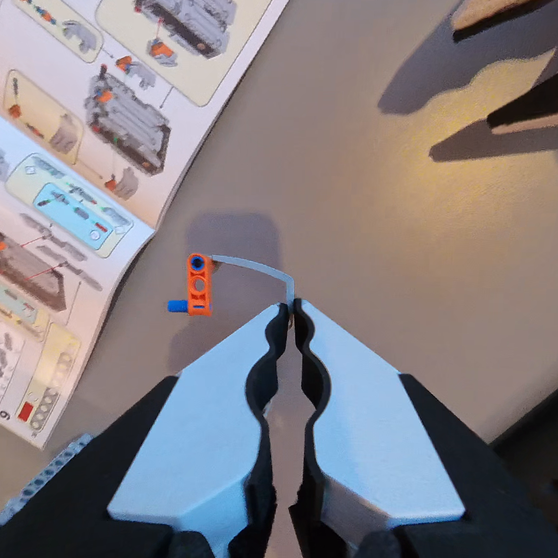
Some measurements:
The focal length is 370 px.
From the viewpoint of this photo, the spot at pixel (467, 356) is 19.1 cm away.
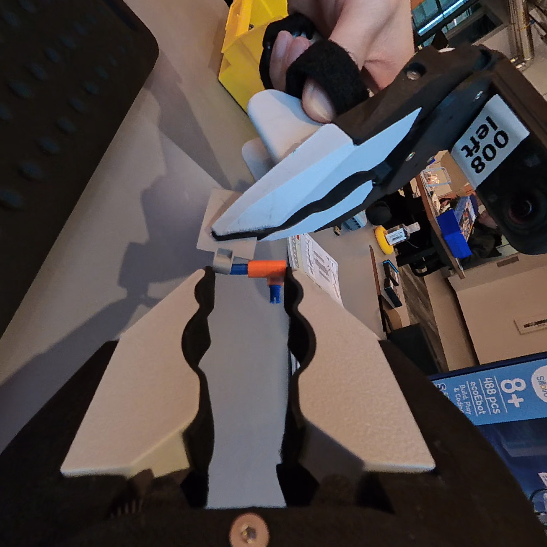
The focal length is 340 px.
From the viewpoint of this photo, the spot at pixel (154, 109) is 30.2 cm away.
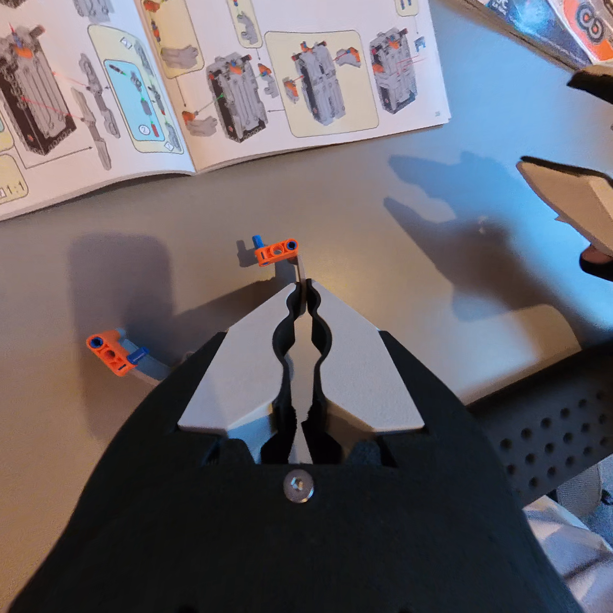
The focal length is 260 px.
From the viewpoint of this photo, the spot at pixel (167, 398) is 7.2 cm away.
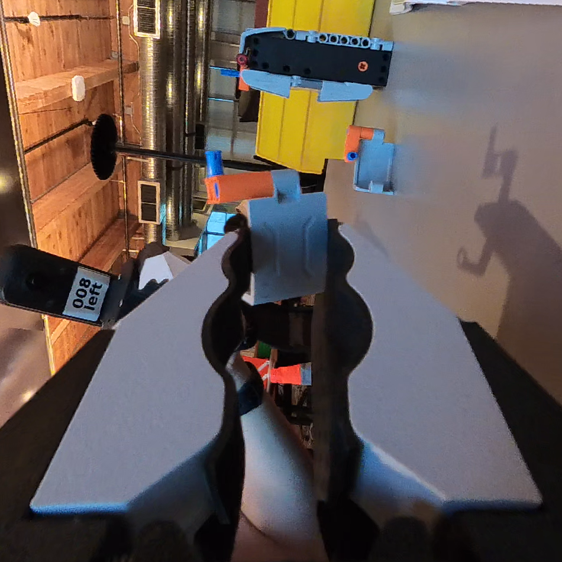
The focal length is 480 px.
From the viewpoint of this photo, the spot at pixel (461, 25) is 20.5 cm away.
